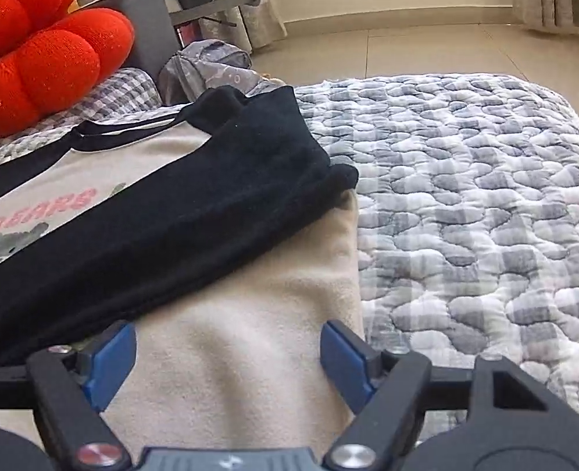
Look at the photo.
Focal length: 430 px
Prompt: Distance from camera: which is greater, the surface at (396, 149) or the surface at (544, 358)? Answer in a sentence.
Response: The farther one is the surface at (396, 149).

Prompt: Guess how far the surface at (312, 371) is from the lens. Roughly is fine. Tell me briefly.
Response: Depth: 15 centimeters.

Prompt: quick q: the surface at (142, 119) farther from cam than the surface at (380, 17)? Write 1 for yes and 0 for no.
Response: 0

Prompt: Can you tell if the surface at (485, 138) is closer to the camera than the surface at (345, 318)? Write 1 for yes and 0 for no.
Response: 0

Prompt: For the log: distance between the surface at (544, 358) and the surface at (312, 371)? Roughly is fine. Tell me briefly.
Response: About 9 centimeters, straight-line.

